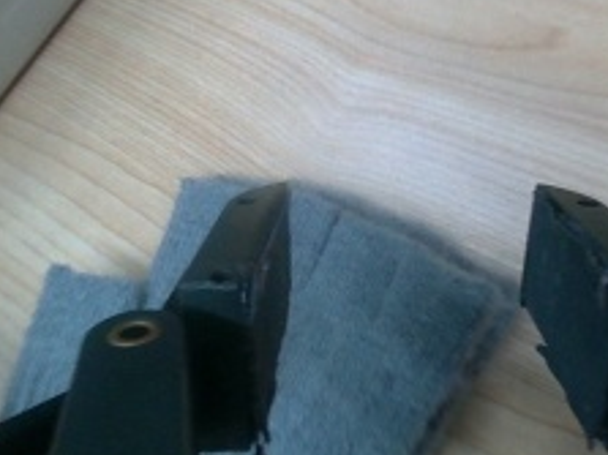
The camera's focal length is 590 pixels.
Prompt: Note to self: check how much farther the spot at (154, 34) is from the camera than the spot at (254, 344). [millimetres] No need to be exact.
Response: 148

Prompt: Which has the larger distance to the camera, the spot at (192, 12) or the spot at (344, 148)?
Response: spot at (192, 12)

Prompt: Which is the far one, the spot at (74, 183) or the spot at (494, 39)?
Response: spot at (74, 183)

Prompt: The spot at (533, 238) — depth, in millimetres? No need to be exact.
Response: 101

